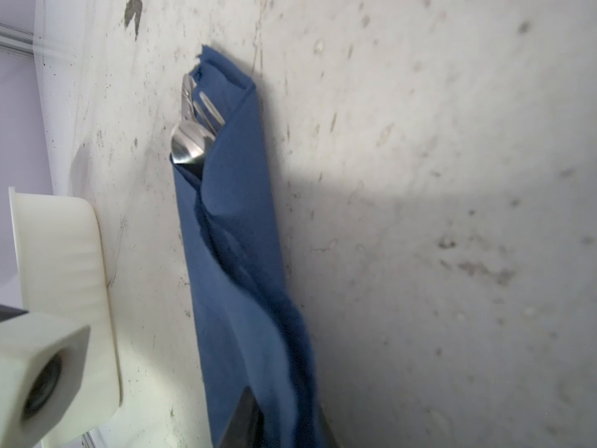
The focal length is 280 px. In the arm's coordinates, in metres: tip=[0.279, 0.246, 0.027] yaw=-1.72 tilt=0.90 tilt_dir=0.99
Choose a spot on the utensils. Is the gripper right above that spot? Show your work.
Utensils: at (196, 124)
Spot straight below the gripper: (292, 385)
Error right in the image ≈ -0.031 m
Error up in the image ≈ 0.088 m
Image right, in the arm's axes = (cos(yaw), sin(yaw)) = (cos(-1.72), sin(-1.72)) = (-0.149, -0.989)
Image up, in the arm's axes = (-sin(yaw), cos(yaw)) = (0.989, -0.149)
Move = error right · image right + error up · image up = -0.031 · (-0.149, -0.989) + 0.088 · (0.989, -0.149) = (0.092, 0.018) m
Target = tip + move = (0.279, 0.246) + (0.092, 0.018) = (0.371, 0.264) m
Length of the move = √(0.092² + 0.018²) = 0.094 m
Lined up (within 0.02 m)? 0.094 ≥ 0.02, so no
